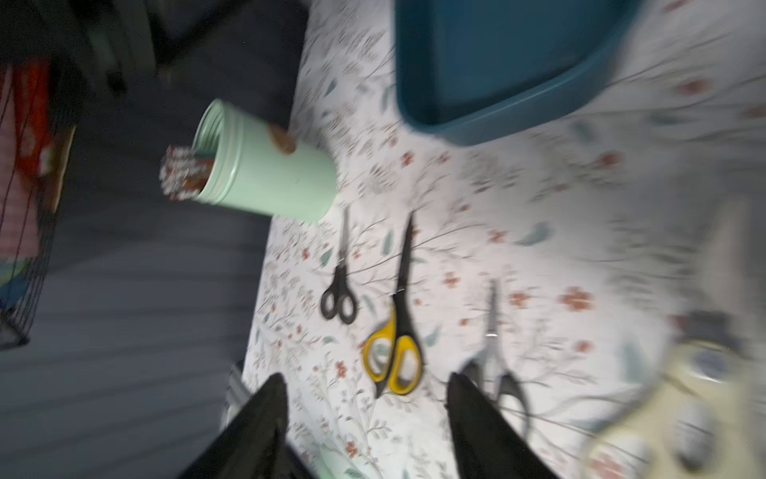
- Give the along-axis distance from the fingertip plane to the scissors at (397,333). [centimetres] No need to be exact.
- 14 centimetres
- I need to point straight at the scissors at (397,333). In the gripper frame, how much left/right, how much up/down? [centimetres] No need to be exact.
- right: 3 centimetres and down: 12 centimetres
